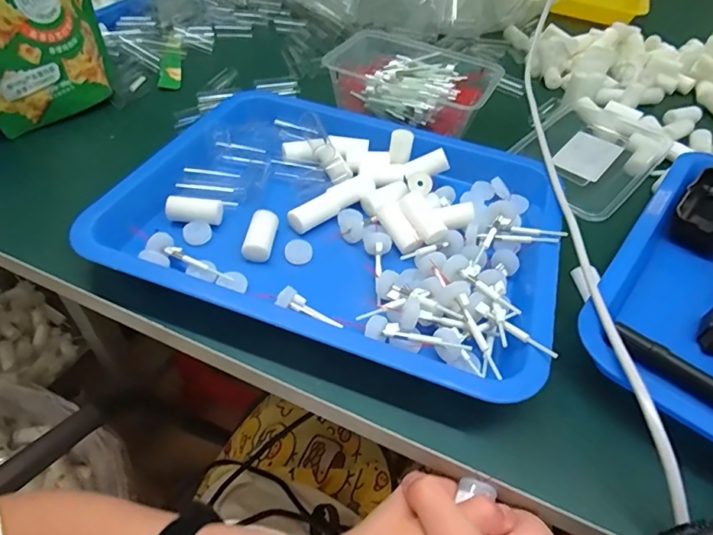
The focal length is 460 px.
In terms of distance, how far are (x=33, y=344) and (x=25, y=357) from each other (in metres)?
0.023

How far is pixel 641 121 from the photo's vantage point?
533 millimetres

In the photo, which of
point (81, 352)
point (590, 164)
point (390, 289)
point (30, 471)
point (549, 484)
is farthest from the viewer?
point (81, 352)

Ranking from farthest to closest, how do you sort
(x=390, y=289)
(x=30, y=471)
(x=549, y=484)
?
(x=30, y=471), (x=390, y=289), (x=549, y=484)

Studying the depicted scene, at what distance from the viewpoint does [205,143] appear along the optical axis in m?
0.413

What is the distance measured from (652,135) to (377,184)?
0.335 meters

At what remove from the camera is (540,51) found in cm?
61.2

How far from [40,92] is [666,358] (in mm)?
566

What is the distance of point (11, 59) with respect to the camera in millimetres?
416

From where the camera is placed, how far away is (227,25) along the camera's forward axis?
66.6 cm

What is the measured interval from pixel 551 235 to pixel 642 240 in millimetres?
74

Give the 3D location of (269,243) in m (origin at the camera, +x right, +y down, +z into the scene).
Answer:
(-0.066, -0.018, 0.350)

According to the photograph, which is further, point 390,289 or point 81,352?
point 81,352

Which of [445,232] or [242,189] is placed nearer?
[445,232]

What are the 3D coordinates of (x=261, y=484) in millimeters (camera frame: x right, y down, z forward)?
(-92, 210, 449)

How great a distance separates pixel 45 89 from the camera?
0.440 m

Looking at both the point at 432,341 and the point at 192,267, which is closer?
the point at 432,341

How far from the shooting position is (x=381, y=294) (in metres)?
0.328

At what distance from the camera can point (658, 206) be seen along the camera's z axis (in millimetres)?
396

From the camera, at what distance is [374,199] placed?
387mm

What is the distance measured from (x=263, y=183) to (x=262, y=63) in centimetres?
23.9

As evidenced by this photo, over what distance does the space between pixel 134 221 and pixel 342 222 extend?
16.4 cm

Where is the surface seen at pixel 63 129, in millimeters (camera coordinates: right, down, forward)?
(-294, -138, 465)
